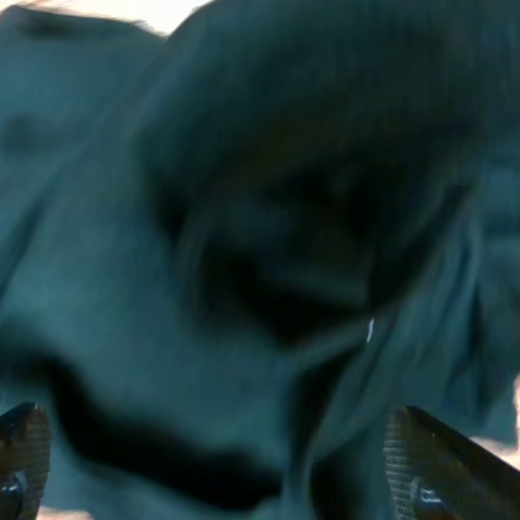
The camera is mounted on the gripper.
sideways alignment to the dark cloth @ column 244, row 217	0.010 metres to the right.
gripper advance to level with the dark cloth @ column 244, row 217	0.097 metres.
